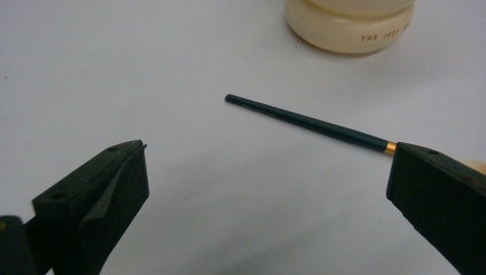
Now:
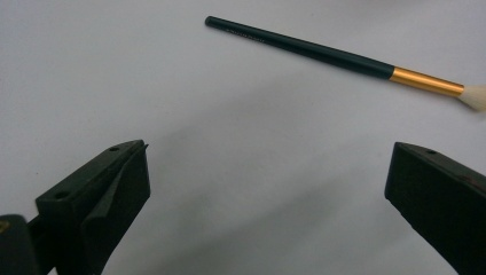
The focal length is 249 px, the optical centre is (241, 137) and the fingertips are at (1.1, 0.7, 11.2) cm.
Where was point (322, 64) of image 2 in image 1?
[325, 137]
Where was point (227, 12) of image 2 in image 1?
[244, 91]
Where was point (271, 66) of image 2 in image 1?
[280, 137]
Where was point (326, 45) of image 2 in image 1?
[329, 122]
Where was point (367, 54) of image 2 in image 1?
[364, 130]
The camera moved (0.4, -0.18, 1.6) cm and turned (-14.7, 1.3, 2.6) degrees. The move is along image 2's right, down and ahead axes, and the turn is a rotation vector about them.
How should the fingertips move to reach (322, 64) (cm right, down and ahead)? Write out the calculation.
Same point in image 1: (325, 137)
Lens distortion: small
With the camera's turn undone = (325, 137) rotated by (14.7, -1.3, -2.6) degrees = (320, 68)
Parallax in y = 68 - 64 = 4 px, too small to triangulate
Depth by eye: about 13.7 cm
Right of the camera = (x - centre x) * depth / focal length = (322 - 241) * 13.7 / 249 = 4.5 cm
Down from the camera = (y - centre y) * depth / focal length = (64 - 137) * 13.7 / 249 = -4.0 cm
From the fingertips = (right, down, depth) - fingertips = (4.5, -4.0, 13.7) - (1.1, 0.7, 11.2) = (3.4, -4.7, 2.5) cm
Between the fingers? no
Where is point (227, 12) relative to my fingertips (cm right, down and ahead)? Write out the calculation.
Same point in image 1: (244, 91)
Lens distortion: small
With the camera's turn undone = (244, 91) rotated by (14.7, -1.3, -2.6) degrees = (235, 20)
Parallax in x = 235 - 227 = 8 px, too small to triangulate
Depth by eye: about 14.9 cm
Right of the camera = (x - centre x) * depth / focal length = (227 - 241) * 14.9 / 249 = -0.8 cm
Down from the camera = (y - centre y) * depth / focal length = (12 - 137) * 14.9 / 249 = -7.5 cm
From the fingertips = (right, down, depth) - fingertips = (-0.8, -7.5, 14.9) - (1.1, 0.7, 11.2) = (-1.9, -8.2, 3.7) cm
Between the fingers? no
